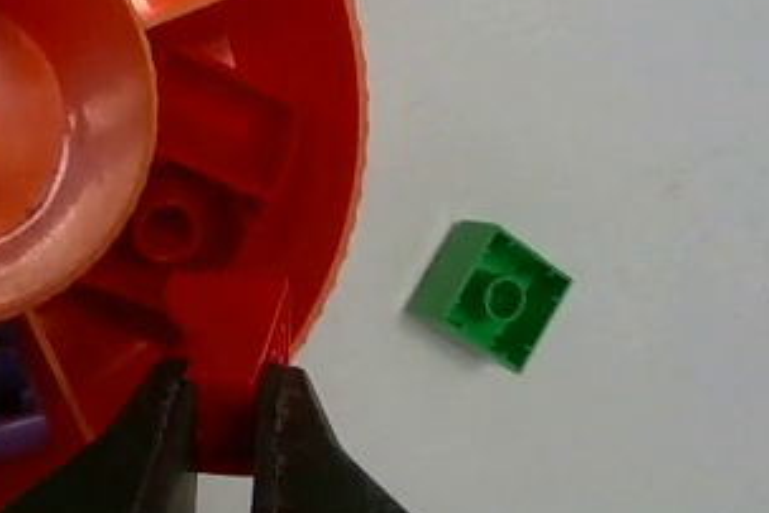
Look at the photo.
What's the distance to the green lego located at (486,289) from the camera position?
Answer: Estimated at 27.7 centimeters.
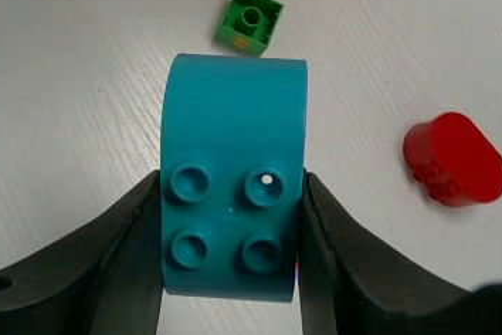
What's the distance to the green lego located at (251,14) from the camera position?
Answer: Estimated at 34.1 centimeters.
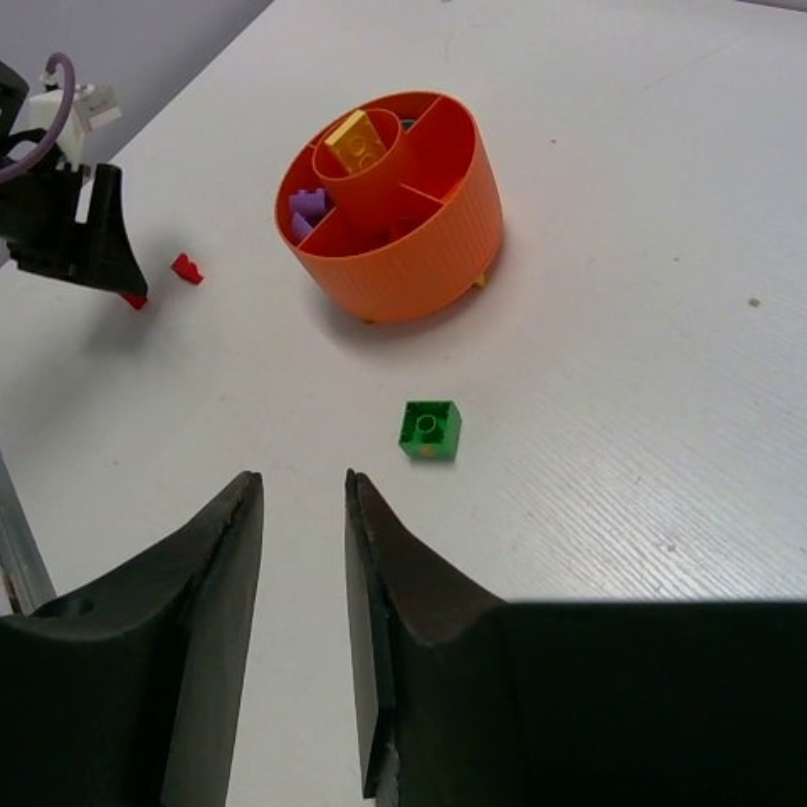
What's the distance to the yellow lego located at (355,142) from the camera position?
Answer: Estimated at 43.8 centimeters.
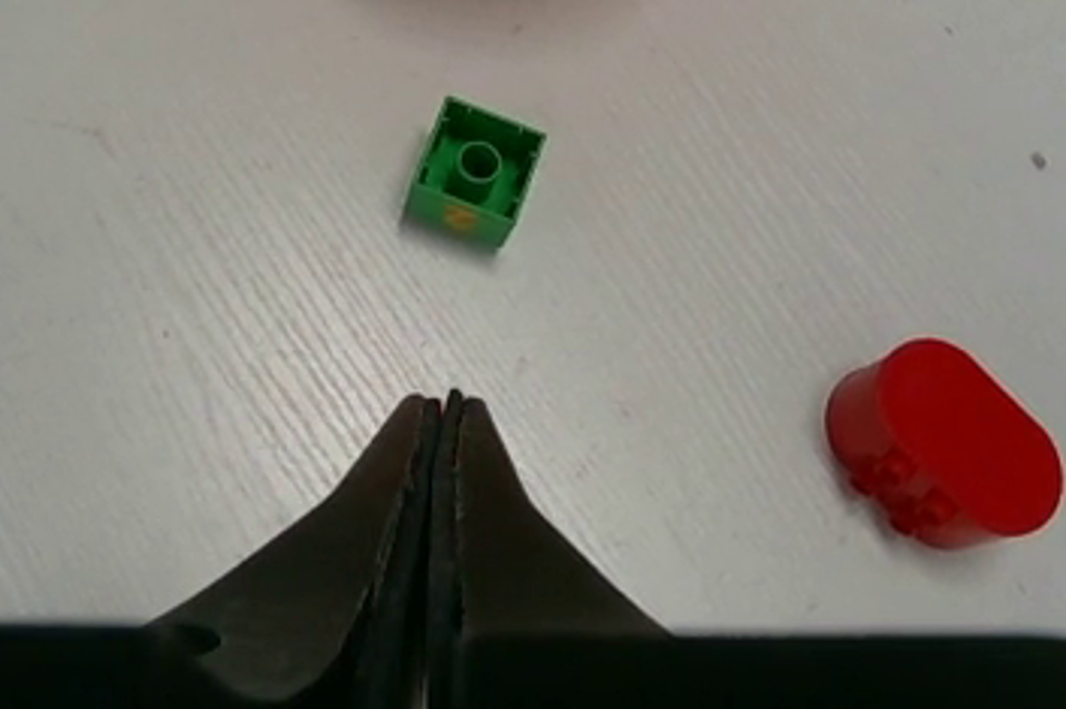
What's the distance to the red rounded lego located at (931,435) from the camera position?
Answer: Estimated at 33.1 centimeters.
